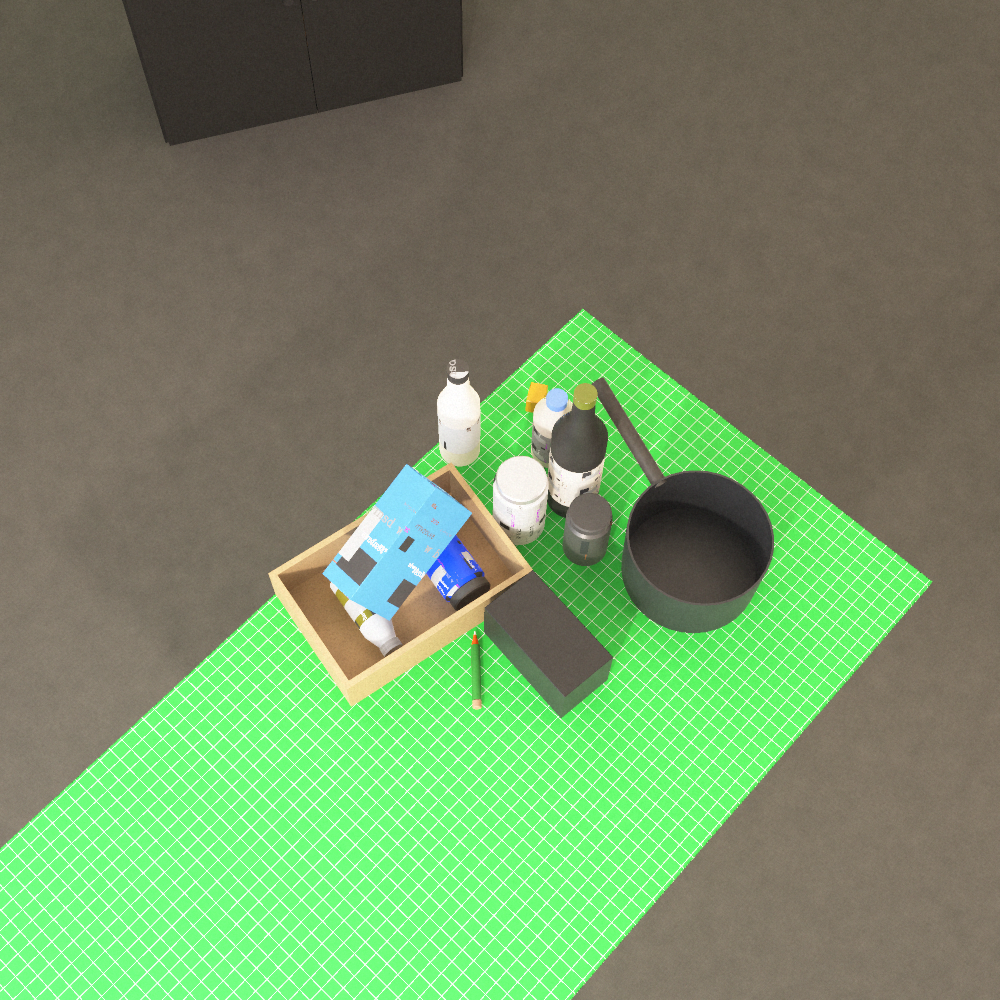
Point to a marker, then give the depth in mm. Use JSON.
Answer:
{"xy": [476, 673], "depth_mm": 1964}

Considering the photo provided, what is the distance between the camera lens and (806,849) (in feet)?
9.173

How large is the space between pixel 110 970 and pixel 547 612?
28.15 inches

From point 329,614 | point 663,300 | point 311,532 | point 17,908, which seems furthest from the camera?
point 663,300

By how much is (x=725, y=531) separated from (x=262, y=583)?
1263mm

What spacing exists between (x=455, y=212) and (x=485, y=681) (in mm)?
1733

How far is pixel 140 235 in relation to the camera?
133.45 inches

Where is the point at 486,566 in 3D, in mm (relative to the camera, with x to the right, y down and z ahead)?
(-19, 94, 2042)

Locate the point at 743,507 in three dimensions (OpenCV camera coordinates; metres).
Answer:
(0.341, 0.010, 2.012)

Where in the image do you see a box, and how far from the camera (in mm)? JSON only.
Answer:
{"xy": [396, 543], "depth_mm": 1863}

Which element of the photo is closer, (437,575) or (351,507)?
(437,575)

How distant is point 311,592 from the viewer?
2022 millimetres

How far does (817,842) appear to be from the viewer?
2.802m

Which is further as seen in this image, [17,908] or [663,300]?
[663,300]

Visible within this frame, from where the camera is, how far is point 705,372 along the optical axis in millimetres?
3250

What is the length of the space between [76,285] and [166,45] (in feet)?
1.908

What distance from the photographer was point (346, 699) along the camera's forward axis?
195.9cm

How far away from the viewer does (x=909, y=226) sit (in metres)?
3.429

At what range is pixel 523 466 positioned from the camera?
194.9 centimetres
